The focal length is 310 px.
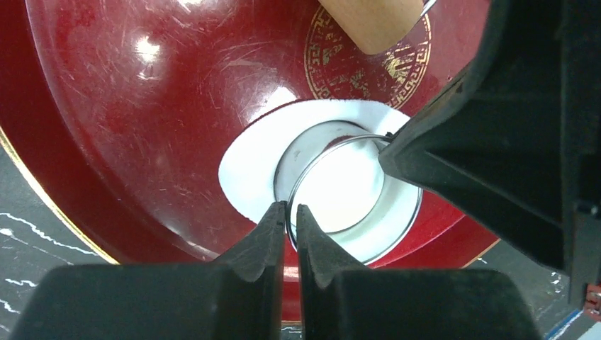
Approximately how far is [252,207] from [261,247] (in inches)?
3.02

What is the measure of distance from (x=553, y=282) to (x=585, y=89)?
1.164 ft

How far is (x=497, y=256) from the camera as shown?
25.7 cm

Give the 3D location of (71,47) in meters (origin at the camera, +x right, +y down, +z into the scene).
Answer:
(-0.085, -0.048, 0.115)

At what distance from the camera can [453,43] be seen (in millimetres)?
162

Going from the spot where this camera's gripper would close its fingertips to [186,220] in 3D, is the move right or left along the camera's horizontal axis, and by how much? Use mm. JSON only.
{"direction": "left", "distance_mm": 54}

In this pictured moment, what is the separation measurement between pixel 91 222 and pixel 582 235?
0.156 metres

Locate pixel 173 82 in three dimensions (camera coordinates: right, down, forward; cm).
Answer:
(-5.2, -3.9, 13.0)

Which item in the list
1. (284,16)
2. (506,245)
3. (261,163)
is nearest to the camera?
(284,16)

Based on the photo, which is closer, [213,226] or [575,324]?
[213,226]

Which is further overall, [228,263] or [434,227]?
[434,227]

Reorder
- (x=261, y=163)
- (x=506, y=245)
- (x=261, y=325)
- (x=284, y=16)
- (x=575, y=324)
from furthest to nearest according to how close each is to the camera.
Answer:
1. (x=575, y=324)
2. (x=506, y=245)
3. (x=261, y=163)
4. (x=284, y=16)
5. (x=261, y=325)

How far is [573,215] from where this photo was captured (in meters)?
0.065

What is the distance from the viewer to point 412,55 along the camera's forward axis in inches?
6.22

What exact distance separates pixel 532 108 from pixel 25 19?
159mm

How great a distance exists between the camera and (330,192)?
6.42 inches

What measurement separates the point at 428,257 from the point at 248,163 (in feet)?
0.469

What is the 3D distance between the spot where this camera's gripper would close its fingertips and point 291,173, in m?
0.018

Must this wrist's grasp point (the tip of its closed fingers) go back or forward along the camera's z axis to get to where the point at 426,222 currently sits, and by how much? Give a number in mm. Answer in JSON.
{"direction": "forward", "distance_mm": 58}

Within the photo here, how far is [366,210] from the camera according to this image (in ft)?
0.568

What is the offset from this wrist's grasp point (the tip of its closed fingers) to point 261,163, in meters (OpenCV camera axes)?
(-0.015, -0.023, 0.006)

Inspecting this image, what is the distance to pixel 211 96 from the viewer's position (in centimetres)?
13.7

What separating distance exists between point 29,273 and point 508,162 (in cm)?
20.7

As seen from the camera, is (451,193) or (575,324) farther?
(575,324)

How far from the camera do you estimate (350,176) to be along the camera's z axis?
16.3cm

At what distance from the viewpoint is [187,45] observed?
0.126 meters

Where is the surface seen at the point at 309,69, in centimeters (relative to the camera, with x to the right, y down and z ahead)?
(0.7, -4.9, 14.5)
